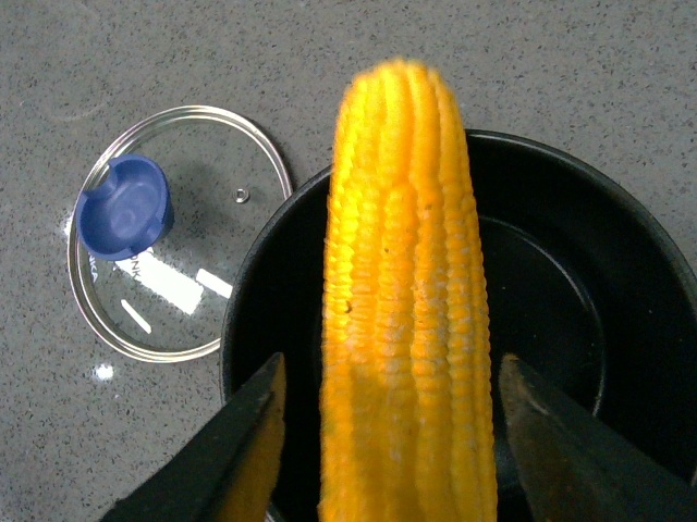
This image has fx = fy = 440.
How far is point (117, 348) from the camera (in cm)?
27.1
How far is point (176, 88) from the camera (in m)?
0.306
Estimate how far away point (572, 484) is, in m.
0.073
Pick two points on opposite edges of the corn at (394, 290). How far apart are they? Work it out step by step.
Real size ≈ 4.6 cm
Endpoints: (325, 290), (485, 290)
Size in pixels = 485 − 325 = 160 px
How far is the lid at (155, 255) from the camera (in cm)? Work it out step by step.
Real size ≈ 16.9 cm
Endpoints: (113, 346), (224, 109)
Size in pixels = √((224 − 113)² + (346 − 109)²) = 262 px
Distance from the camera = focal length × real size / size in pixels = 440 × 16.9 / 262 = 28.4 cm
